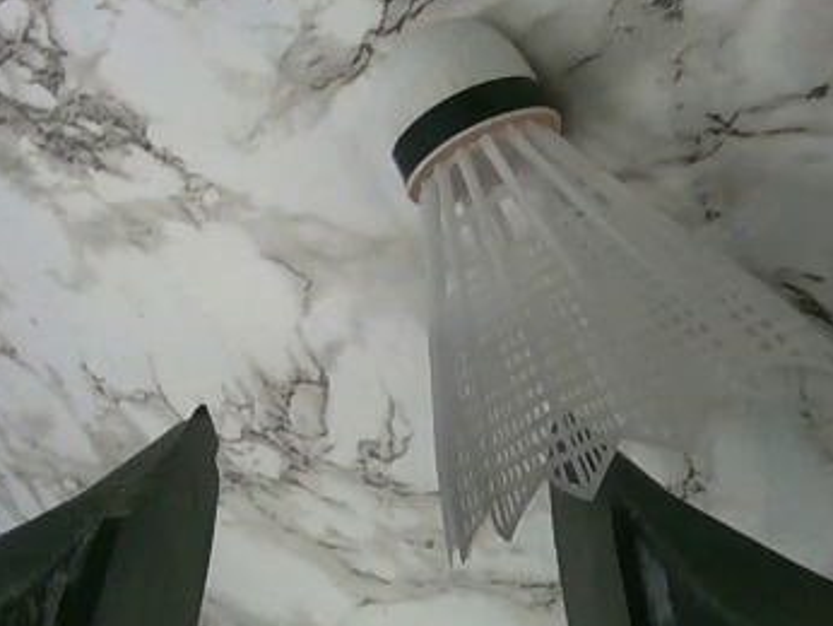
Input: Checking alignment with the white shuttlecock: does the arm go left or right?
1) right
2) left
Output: 1) right
